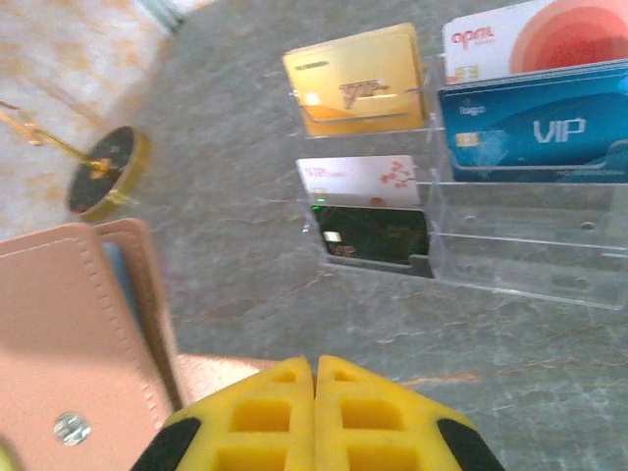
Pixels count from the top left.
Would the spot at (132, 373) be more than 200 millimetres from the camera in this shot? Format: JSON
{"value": false}
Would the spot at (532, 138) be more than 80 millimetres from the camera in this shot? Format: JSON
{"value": true}
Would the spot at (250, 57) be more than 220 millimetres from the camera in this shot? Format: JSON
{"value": true}
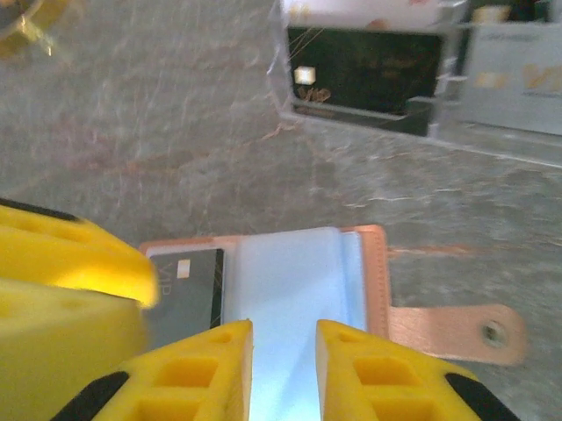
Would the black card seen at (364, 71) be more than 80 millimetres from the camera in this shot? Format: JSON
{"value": true}
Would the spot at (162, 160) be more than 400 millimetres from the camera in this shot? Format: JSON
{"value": false}
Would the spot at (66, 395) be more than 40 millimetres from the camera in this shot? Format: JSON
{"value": true}
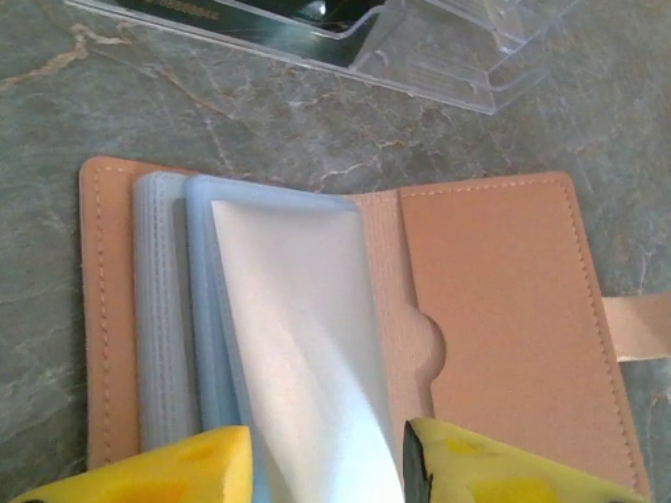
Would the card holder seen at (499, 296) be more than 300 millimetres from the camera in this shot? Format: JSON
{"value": false}
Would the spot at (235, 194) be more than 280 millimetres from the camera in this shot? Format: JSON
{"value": false}
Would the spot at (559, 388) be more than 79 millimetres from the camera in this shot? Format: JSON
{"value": true}
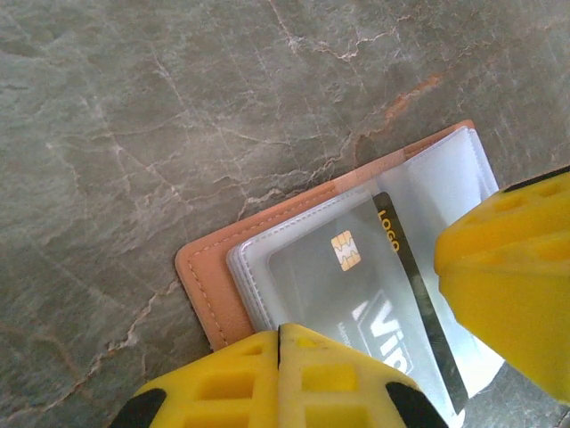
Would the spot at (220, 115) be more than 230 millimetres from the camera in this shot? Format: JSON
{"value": false}
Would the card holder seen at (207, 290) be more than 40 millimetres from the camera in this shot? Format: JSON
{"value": true}
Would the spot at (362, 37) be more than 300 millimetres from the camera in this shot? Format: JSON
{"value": false}
